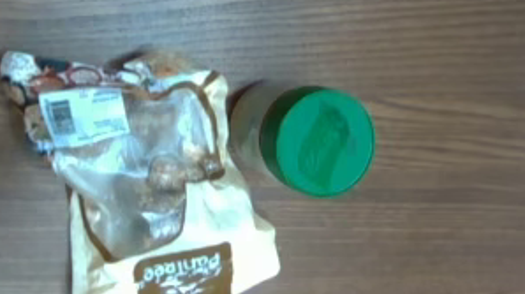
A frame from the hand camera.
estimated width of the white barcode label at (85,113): 1.3 in
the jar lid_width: 2.7 in
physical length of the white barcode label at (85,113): 1.9 in
